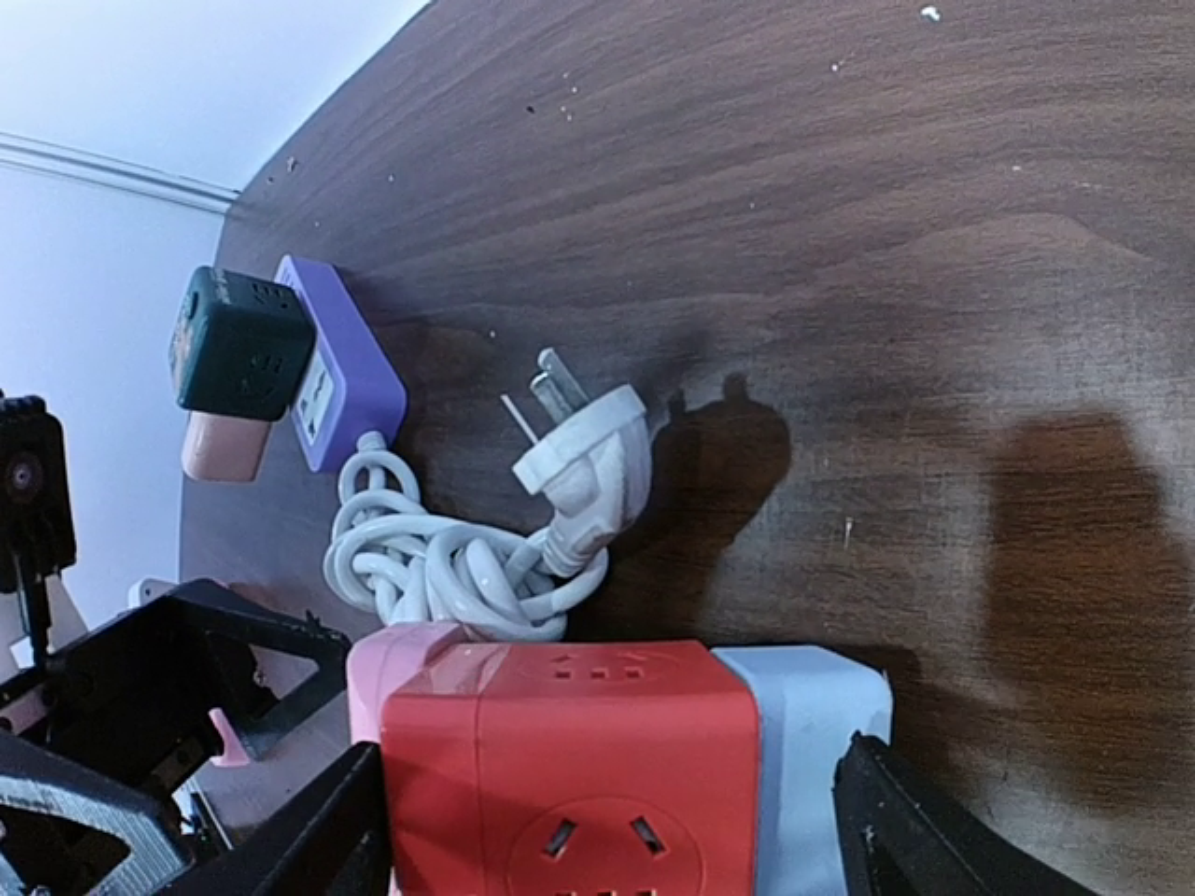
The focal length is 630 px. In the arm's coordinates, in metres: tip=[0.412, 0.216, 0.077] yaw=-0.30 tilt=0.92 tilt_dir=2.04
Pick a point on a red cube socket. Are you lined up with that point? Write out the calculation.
Red cube socket: pixel (557, 770)
Where the gripper would land if it went straight down: (617, 783)
Gap right in the image ≈ -0.001 m
Gap up in the image ≈ 0.005 m
Image right, in the arm's axes = (cos(yaw), sin(yaw)) = (cos(-0.30), sin(-0.30)) = (0.955, -0.296)
Image up, in the arm's axes = (-sin(yaw), cos(yaw)) = (0.296, 0.955)
Move = gap right · image right + gap up · image up = -0.001 · (0.955, -0.296) + 0.005 · (0.296, 0.955) = (0.001, 0.005) m
New position = tip + move = (0.412, 0.216) + (0.001, 0.005) = (0.413, 0.221) m
Length of the move = √(0.001² + 0.005²) = 0.005 m
Lined up (within 0.02 m)? 0.005 < 0.02, so yes
